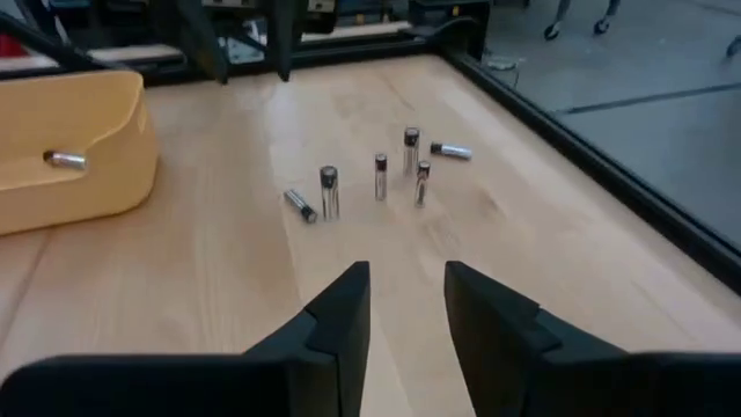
(1) Measured against the yellow tray at [78, 115], does the silver battery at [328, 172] sit left or right in the frame? Return JSON.
Solution: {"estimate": "right"}
(2) Does forward motion of 20 cm put the gripper's fingertips on the near side of the point level with the yellow tray at [78, 115]? Return JSON.
Solution: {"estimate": true}
(3) Which way in the image should the gripper move, vertically, to close in on the yellow tray at [78, 115]? Reply with up or down. Return JSON.
Solution: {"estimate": "up"}
